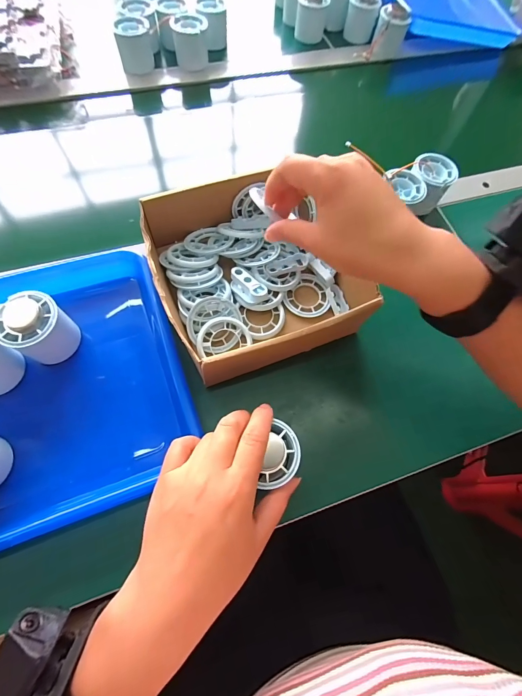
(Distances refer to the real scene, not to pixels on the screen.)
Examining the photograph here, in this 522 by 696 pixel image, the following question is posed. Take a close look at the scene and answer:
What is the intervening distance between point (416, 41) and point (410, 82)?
85 millimetres

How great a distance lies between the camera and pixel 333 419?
1.099ft

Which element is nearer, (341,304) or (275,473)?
(275,473)

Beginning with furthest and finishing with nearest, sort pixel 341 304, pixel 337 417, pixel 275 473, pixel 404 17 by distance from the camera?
pixel 404 17
pixel 341 304
pixel 337 417
pixel 275 473

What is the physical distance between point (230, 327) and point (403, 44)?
63.8 cm

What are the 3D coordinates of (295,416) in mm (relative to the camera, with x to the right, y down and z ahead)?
(35, 69, 331)

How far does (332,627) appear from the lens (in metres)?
0.449

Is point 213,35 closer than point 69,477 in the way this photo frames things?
No

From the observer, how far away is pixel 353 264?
24.2cm

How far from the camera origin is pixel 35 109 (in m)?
0.532

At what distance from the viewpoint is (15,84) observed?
1.551 feet

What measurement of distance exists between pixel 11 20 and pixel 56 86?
0.321 feet

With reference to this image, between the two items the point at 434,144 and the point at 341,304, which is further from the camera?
the point at 434,144

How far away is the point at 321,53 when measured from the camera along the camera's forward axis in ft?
1.966

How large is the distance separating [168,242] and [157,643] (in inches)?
14.21

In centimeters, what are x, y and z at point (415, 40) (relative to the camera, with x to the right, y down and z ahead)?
(27.4, -54.3, 58.0)

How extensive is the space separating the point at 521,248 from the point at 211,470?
247 mm

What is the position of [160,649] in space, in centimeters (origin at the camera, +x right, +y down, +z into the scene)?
(-6.0, 17.9, 19.5)

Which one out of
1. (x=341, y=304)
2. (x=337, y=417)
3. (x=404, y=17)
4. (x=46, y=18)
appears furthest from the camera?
(x=404, y=17)

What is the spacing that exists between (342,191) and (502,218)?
4.01 inches

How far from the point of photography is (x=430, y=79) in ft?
2.148

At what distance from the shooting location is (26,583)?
0.461 m

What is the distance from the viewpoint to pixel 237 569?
21.2 cm
